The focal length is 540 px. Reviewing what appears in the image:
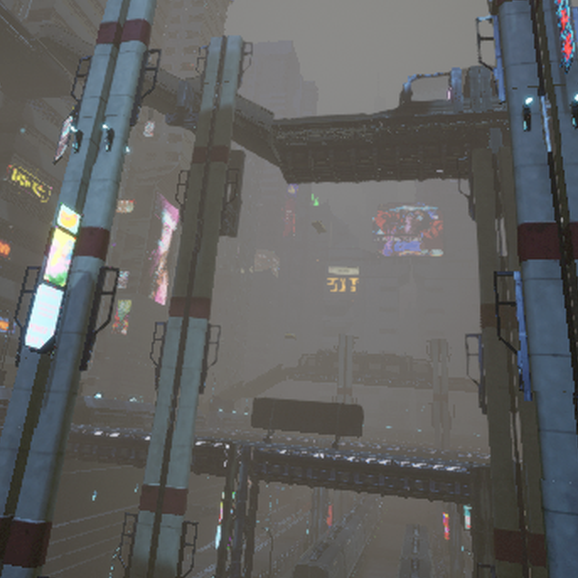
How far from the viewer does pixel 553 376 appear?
14317 millimetres

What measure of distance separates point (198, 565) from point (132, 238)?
38.0 m

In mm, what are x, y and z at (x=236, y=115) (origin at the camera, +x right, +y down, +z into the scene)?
(-3304, -11012, 32238)

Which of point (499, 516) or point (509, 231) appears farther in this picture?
point (509, 231)

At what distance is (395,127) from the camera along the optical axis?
3004 centimetres

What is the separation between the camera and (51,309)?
17.2 meters

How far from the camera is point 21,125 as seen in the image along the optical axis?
44663mm

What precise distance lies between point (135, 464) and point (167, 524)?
9.82 metres

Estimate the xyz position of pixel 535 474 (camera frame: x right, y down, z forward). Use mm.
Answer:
(9864, 7162, 23429)

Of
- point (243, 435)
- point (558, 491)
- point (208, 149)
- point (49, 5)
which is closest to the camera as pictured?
point (558, 491)

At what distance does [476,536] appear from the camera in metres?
30.3

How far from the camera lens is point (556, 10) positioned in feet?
52.9

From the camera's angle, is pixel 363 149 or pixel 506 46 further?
pixel 363 149

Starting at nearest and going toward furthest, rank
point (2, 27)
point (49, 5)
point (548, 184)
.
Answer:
point (548, 184)
point (2, 27)
point (49, 5)

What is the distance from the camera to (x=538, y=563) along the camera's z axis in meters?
22.7

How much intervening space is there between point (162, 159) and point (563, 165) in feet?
211

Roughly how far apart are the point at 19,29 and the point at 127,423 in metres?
32.4

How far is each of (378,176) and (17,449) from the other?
77.8 feet

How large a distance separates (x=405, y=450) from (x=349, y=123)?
4029 cm

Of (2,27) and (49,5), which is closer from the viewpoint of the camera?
(2,27)

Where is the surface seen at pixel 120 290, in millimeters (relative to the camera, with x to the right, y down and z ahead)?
(-21662, -404, 69042)

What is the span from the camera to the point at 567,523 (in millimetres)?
13615

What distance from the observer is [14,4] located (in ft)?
152
